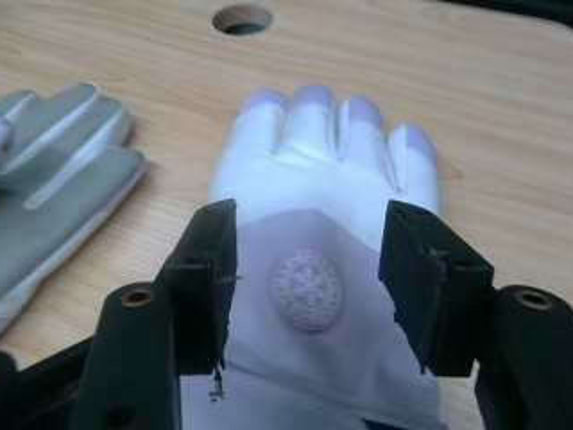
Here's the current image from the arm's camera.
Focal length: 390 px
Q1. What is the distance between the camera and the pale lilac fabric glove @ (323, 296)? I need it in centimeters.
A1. 12.2

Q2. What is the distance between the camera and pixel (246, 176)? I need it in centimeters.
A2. 17.5

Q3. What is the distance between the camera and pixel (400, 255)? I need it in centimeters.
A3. 8.9

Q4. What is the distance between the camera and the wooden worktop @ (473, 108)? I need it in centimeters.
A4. 25.8

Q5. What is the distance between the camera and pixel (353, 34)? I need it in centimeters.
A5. 30.6

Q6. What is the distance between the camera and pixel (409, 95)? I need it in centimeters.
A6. 26.5

